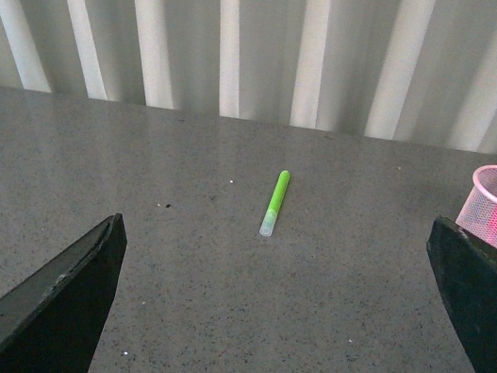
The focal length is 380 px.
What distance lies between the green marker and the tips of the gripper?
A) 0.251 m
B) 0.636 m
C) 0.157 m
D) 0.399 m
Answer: D
